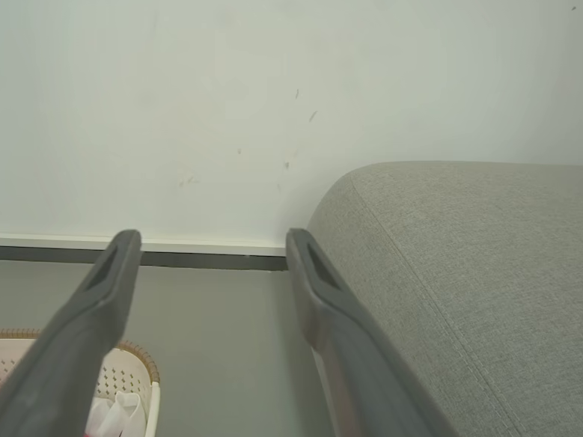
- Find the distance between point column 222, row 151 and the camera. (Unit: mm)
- Depth: 662 millimetres.
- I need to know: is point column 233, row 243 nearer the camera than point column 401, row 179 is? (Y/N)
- N
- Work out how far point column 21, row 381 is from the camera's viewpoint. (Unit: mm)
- 57 millimetres.
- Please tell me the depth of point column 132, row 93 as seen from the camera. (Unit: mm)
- Depth: 583 millimetres.
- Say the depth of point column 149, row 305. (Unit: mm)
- It's 669 millimetres away.
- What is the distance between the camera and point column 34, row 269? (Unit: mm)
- Point column 34, row 269 sits about 691 millimetres away.
